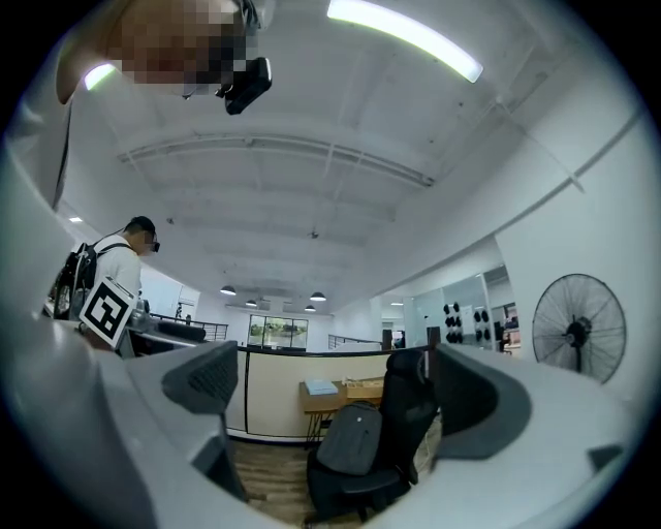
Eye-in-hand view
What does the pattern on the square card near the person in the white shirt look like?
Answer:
black and white blocky marker
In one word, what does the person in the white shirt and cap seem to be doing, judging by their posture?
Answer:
standing
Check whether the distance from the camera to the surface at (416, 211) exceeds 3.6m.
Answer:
no
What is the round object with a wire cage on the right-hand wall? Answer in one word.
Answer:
fan
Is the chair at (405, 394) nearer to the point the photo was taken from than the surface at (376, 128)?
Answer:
yes
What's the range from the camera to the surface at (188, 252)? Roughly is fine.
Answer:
4.3m
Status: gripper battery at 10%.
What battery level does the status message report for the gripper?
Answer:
The gripper battery is at 10%.
